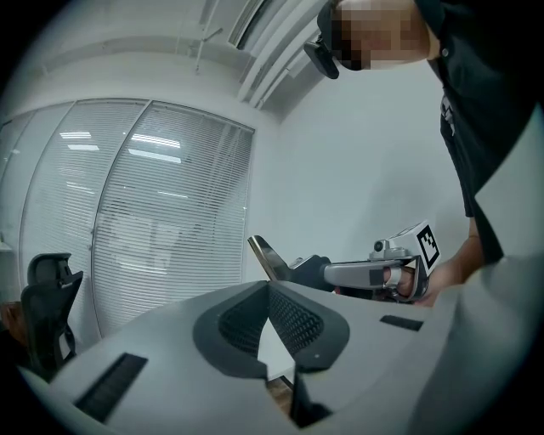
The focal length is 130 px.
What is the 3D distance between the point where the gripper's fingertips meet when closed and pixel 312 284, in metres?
0.058

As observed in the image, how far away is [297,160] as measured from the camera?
1011mm

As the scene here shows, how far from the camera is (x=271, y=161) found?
121.0 centimetres

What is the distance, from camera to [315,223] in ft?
2.497

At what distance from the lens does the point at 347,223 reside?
1.971ft

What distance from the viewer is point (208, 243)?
828 mm

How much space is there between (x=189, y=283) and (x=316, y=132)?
1437mm

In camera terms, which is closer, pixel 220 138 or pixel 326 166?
pixel 326 166

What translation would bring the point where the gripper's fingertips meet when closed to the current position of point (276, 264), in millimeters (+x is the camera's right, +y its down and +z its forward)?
(-2, 3, 36)

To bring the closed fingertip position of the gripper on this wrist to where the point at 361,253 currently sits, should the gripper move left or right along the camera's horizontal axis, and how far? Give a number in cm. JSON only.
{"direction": "right", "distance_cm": 40.7}

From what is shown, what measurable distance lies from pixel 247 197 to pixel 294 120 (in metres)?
0.969

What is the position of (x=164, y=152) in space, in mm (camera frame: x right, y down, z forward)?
(-804, -486, 733)

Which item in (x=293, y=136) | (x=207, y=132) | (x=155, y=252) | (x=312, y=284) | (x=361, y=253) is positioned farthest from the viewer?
(x=293, y=136)

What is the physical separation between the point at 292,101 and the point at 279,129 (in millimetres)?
420

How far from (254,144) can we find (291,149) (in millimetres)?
367

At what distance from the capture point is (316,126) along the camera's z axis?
0.877m

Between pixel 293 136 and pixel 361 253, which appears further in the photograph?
pixel 293 136

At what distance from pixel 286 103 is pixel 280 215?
4.997ft

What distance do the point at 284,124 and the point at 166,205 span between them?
4.703 ft

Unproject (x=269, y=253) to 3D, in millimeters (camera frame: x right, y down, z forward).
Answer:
(-3, 45, 152)

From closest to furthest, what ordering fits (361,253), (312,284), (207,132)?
1. (312,284)
2. (361,253)
3. (207,132)

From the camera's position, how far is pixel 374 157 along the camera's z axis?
511 mm

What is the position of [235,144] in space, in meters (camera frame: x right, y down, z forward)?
(-0.330, -0.673, 1.062)

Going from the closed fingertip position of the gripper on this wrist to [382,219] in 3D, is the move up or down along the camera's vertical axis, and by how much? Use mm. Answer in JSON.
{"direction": "up", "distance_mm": 43}

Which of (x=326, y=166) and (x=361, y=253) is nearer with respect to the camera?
(x=361, y=253)

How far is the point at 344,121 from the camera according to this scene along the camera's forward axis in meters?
0.665

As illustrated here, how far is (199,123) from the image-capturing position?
35.43 inches
